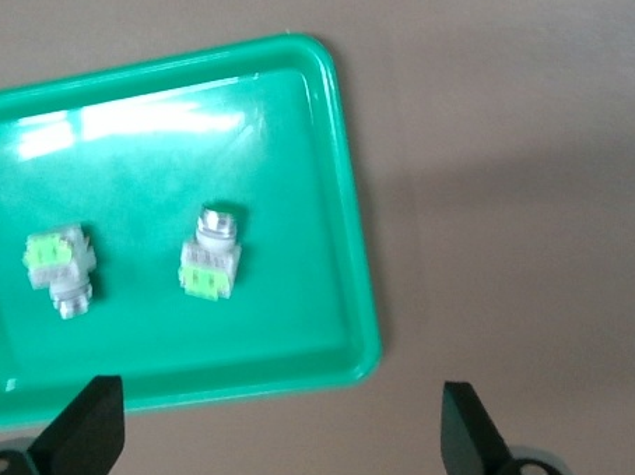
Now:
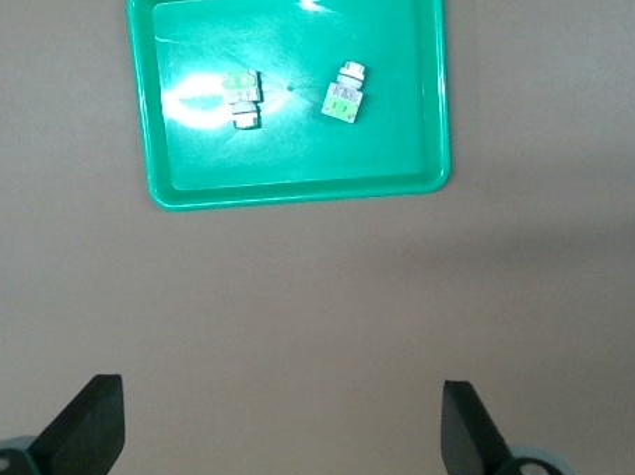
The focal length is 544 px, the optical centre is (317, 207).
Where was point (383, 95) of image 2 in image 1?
[274, 243]
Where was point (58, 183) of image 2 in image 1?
out of view
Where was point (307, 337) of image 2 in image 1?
out of view
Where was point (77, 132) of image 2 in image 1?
out of view
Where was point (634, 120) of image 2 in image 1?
out of view
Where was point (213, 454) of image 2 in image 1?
out of view
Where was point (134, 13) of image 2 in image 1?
out of view
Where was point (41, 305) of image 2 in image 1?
out of view
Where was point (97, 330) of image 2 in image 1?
out of view
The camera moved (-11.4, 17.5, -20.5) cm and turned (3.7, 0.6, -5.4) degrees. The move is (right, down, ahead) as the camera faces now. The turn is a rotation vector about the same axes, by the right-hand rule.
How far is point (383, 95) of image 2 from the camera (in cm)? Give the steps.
Match in image 1: (274, 243)
Lens distortion: small
Corrected for the turn = (274, 243) rotated by (-3.7, -0.6, 5.4) degrees = (263, 274)
Shift in y = 274 - 95 = 179 px
Pixels from centre = 274 - 207 = 67 px
Depth = (focal length * move down - pixels from centre * move ahead) / shift = (544 * 17.5 - 67 * (-20.5)) / 179 = (9520 - (-1373.5)) / 179 = 10893.5 / 179 = 60.9 cm
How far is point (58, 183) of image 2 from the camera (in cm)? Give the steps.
Match in image 1: out of view, so can't triangulate
Estimated depth: about 63.9 cm
